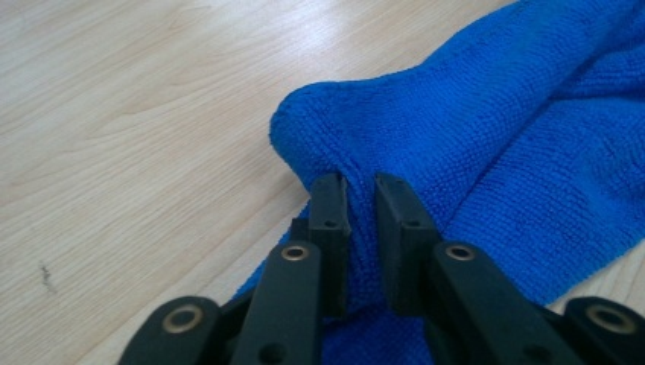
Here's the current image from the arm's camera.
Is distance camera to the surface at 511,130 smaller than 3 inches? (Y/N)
N
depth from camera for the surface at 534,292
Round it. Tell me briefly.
Looks like 4 inches.
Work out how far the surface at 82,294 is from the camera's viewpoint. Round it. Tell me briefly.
The camera is 5 inches from the surface at 82,294.
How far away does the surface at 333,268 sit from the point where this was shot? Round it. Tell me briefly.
The surface at 333,268 sits about 3 inches away.
